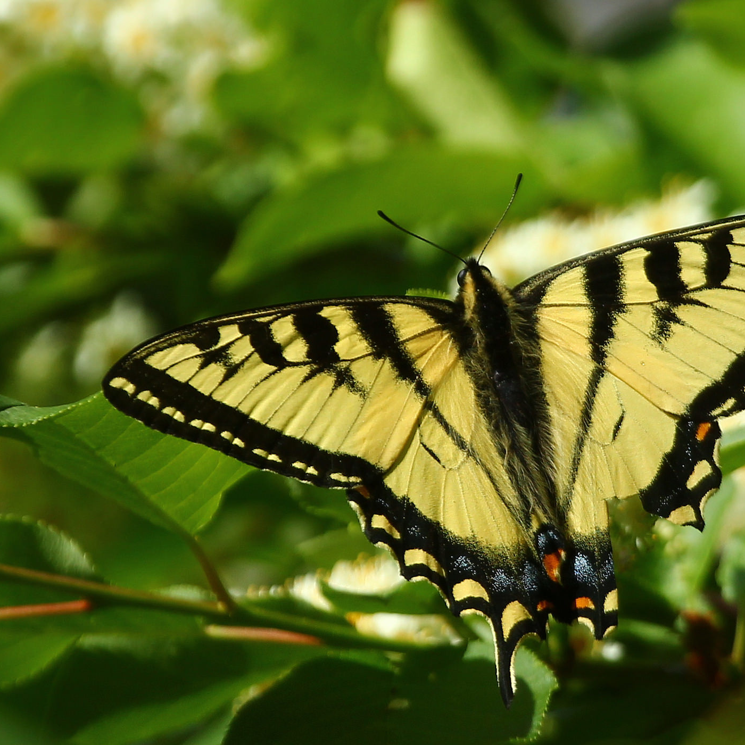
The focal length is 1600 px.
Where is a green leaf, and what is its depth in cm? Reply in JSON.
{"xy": [369, 194], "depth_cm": 19.0}
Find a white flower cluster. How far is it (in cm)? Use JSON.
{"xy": [593, 230], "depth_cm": 19.1}
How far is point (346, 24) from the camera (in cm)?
21.7
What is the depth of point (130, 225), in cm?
24.1
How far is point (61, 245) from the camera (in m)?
0.24
